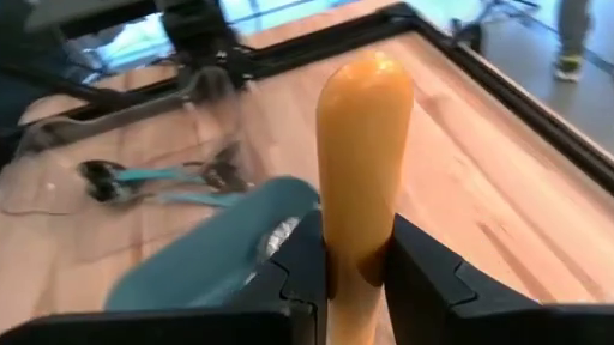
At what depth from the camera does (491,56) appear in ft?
6.571

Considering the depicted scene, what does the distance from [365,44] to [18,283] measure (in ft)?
1.965

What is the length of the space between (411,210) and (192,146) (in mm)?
327

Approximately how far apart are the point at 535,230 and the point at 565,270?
0.046 m

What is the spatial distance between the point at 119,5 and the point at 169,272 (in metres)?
0.767

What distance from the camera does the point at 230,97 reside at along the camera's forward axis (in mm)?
626

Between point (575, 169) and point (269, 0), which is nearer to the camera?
point (575, 169)

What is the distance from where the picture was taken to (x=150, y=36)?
95.42 inches

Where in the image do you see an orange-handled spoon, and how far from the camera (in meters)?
(361, 171), 0.073 meters

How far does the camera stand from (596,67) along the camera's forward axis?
1793 mm

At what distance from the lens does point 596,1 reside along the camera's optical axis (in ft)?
7.168

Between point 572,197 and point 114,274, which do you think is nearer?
point 572,197

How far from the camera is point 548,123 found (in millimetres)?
455

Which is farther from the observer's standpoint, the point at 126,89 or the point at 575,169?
the point at 126,89

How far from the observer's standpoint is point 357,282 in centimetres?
9.2

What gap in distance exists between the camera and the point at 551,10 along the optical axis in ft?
7.238

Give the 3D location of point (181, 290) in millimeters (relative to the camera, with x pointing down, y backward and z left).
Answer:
(112, -378, 119)

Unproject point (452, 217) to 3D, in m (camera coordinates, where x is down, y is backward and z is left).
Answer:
(0.048, -0.409, -0.156)
